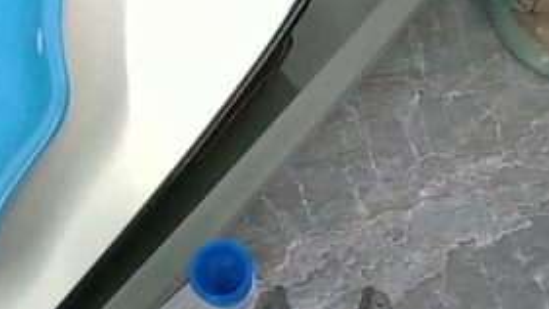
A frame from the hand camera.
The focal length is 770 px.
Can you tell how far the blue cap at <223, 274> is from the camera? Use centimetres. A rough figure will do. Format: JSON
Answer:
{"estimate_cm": 16}
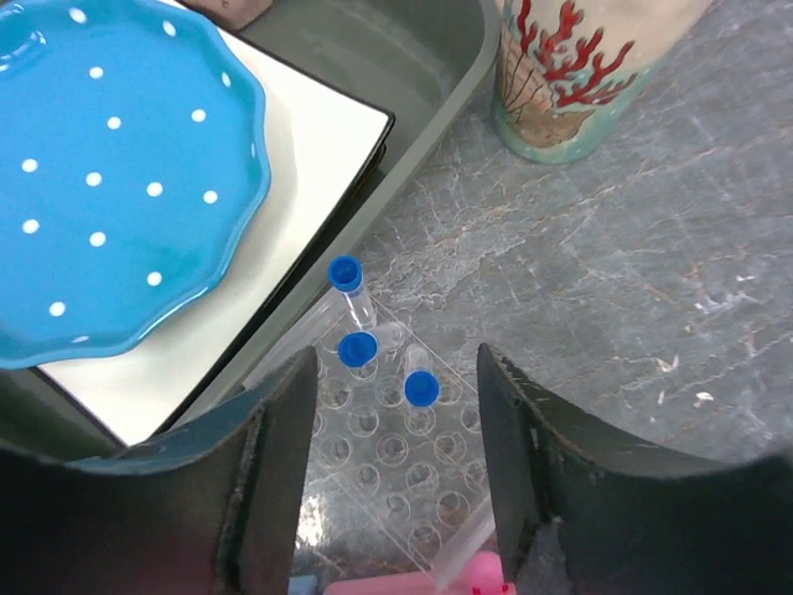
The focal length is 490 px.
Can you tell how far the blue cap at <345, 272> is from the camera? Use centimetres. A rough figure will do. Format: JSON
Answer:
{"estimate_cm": 20}
